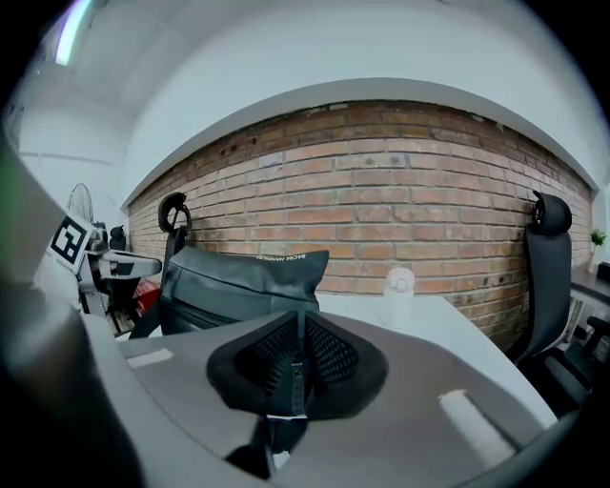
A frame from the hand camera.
1. I need the actual distance from the spot at pixel (193,144) to the spot at pixel (414,170), not the on-screen one.
94.4 cm.
2. Range to the spot at pixel (414,170)?
36.4 cm.
3. How far away does the spot at pixel (354,202) sit from the point where this was shot?
43.4 cm.
4. i need the depth for the spot at pixel (232,120)
42.9 cm.
5. Order the spot at pixel (193,144) and the spot at pixel (308,263) by distance to the camera: which is closest?
The spot at pixel (308,263).
6. Where along the depth axis is the spot at pixel (332,172), counting from the camera?
44.6 cm.
7. What is the Euclidean distance between the spot at pixel (332,172) and the spot at pixel (308,263)?
38.4 cm.
8. Tell me the distance between the camera and the spot at pixel (213,162).
60.5 cm.
